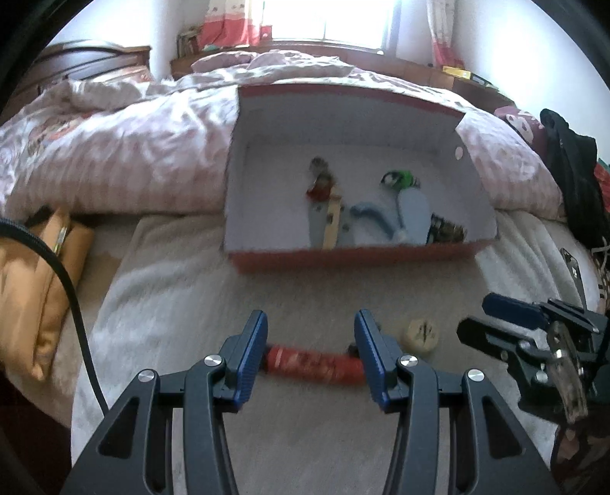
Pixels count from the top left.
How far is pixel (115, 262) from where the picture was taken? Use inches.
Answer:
Approx. 9.0 in.
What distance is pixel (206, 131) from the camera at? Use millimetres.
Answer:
Approx. 274 mm.
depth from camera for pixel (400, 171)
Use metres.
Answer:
Approx. 0.237 m.
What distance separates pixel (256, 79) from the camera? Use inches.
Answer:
Approx. 16.9 in.
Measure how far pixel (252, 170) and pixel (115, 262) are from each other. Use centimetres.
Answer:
Approx. 21.4 cm.
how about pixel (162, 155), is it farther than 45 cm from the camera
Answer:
No.
